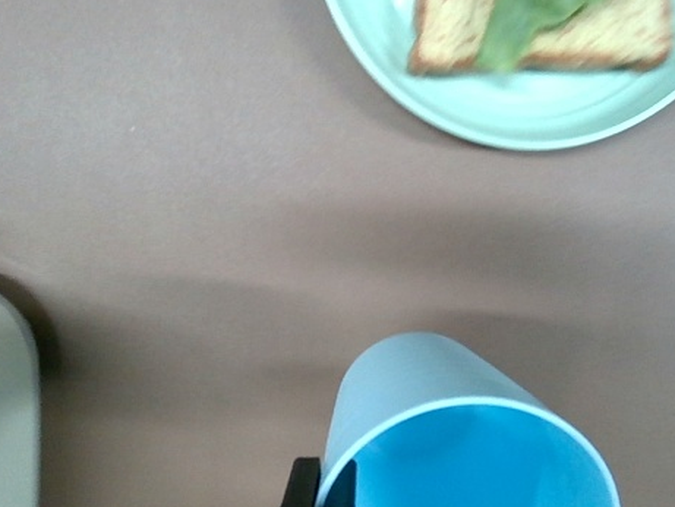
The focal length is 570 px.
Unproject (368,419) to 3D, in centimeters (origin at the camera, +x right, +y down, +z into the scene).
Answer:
(0.8, 4.1, 13.8)

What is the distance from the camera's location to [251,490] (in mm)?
307

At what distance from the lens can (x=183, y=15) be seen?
277 millimetres

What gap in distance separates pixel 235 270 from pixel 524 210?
0.492 feet

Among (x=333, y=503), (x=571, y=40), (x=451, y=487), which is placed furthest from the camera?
(x=571, y=40)

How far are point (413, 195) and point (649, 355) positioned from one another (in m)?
0.154

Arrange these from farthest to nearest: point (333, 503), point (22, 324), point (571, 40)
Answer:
point (22, 324) > point (571, 40) > point (333, 503)

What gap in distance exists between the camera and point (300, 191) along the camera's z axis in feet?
0.938

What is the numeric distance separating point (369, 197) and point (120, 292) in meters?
0.136

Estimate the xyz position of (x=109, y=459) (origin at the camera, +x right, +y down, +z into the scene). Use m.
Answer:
(-0.125, 0.113, 0.306)

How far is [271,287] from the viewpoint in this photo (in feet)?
0.960

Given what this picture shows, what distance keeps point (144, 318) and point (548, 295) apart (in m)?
0.210

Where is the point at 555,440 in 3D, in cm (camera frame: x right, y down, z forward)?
(6.5, 5.5, 16.1)

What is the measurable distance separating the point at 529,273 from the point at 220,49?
0.188 meters

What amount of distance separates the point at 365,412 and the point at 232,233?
16.4 centimetres

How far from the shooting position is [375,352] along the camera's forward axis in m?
0.219

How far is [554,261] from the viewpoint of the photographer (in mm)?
288

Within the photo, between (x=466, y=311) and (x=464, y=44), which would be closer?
(x=464, y=44)

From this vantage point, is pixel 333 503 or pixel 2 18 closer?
pixel 333 503

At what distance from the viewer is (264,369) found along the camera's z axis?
0.298 meters

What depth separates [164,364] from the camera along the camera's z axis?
299 mm

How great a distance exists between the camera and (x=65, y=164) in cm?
28.6
